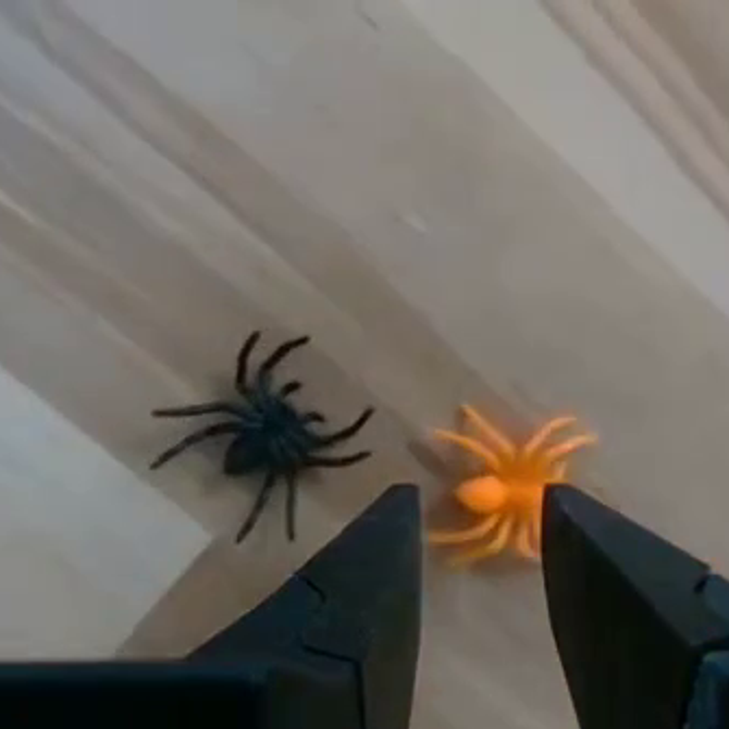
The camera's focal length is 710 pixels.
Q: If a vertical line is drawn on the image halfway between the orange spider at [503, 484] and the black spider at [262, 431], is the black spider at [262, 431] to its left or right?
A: left
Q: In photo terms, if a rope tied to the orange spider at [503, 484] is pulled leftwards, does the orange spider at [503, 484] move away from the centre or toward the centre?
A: toward the centre
